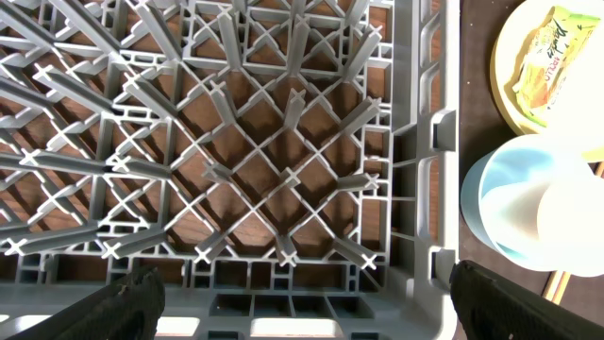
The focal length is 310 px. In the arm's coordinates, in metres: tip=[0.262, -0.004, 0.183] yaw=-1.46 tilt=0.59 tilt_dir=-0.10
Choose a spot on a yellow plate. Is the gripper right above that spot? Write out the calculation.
Yellow plate: at (529, 18)
Spot straight below the gripper: (274, 231)
Error right in the image ≈ 0.263 m
Error up in the image ≈ 0.221 m
Image right, in the arm's axes = (cos(yaw), sin(yaw)) = (cos(-1.46), sin(-1.46)) = (0.111, -0.994)
Image up, in the arm's axes = (-sin(yaw), cos(yaw)) = (0.994, 0.111)
Move = error right × image right + error up × image up = 0.263 × (0.111, -0.994) + 0.221 × (0.994, 0.111) = (0.249, -0.237) m
Target = tip + move = (0.262, -0.004) + (0.249, -0.237) = (0.511, -0.241) m
Distance to move = √(0.249² + (-0.237)²) = 0.344 m
Lined up (within 0.02 m)? 0.344 ≥ 0.02, so no
